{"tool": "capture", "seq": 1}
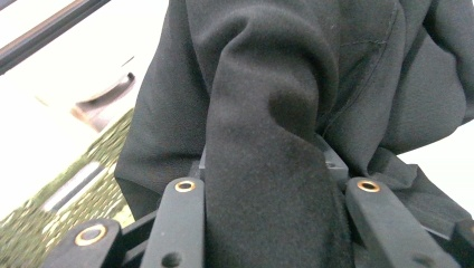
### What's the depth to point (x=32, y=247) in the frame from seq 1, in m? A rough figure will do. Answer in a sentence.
Its depth is about 0.31 m.

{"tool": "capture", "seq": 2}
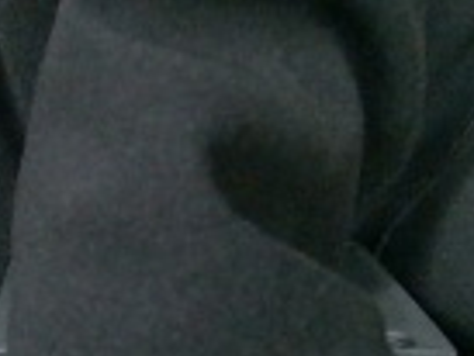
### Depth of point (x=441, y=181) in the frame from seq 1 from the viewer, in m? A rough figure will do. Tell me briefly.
About 0.27 m.

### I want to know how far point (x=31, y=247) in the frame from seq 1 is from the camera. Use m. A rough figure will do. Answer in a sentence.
It's roughly 0.31 m from the lens.

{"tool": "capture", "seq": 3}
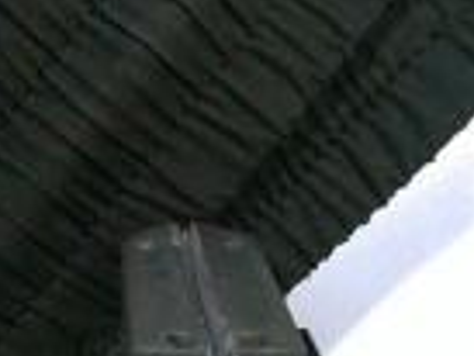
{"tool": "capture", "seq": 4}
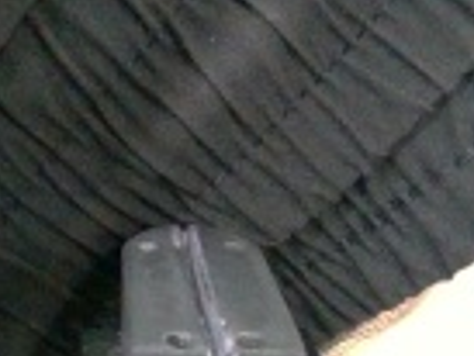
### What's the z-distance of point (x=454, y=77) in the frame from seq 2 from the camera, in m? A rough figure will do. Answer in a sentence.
The depth is 0.12 m.

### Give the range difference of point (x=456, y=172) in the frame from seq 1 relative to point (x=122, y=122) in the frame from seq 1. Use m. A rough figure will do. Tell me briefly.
Approximately -0.06 m.

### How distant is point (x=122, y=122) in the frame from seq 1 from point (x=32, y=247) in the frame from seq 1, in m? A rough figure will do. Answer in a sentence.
It comes to 0.20 m.

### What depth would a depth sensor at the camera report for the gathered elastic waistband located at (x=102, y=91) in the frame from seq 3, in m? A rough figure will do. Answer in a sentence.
It's 0.12 m away.

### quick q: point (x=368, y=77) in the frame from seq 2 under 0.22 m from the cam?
Yes.

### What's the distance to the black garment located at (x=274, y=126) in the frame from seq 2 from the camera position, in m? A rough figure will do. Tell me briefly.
Maybe 0.08 m.

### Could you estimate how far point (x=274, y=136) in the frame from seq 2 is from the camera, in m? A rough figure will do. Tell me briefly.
Around 0.08 m.

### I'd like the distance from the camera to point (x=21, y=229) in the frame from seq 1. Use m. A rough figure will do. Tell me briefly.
Looks like 0.30 m.

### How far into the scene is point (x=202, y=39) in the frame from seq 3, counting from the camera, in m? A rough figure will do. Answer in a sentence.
It's 0.12 m away.

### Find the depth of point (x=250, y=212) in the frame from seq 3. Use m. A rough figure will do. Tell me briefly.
Estimated at 0.13 m.

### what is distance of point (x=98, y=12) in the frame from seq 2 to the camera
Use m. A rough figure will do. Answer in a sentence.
I'd say 0.08 m.

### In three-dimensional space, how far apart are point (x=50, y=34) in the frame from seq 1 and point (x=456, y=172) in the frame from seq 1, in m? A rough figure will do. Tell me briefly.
Looks like 1.10 m.

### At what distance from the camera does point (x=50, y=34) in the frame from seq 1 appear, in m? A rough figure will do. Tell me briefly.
0.82 m, roughly.

